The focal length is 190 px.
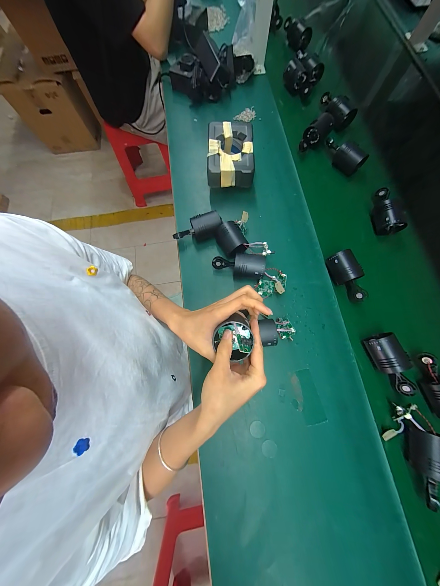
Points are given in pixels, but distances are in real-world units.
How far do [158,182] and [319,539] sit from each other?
1.61 m

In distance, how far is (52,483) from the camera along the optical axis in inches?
6.36

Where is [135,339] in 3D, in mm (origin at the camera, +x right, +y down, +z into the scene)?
(-121, 67, 274)

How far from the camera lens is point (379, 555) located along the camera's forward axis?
1.079ft

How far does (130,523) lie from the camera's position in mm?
245

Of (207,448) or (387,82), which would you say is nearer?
(207,448)

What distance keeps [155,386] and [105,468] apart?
0.11m

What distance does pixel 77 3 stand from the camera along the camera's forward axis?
58.0cm

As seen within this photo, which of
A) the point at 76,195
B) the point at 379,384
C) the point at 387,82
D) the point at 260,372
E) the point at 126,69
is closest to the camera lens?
the point at 260,372

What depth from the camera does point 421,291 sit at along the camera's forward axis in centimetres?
82.1

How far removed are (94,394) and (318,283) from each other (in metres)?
0.46

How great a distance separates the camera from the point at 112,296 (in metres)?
0.27

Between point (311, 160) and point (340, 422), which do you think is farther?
point (311, 160)

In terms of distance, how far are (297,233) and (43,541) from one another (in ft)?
1.92

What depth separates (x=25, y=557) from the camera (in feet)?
0.46

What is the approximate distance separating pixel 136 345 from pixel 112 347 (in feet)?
0.12

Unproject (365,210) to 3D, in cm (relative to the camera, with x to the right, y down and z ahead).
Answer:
(45.0, -25.3, 59.0)

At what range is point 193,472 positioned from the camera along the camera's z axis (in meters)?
0.99

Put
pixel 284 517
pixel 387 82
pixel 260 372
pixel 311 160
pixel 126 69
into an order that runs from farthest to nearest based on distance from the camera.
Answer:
pixel 387 82 > pixel 126 69 > pixel 311 160 > pixel 284 517 > pixel 260 372

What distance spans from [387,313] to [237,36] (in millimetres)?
1213

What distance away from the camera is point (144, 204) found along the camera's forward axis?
1.44m

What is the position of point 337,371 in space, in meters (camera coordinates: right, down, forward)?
(0.243, 0.163, 0.397)

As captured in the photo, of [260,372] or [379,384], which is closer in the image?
[260,372]
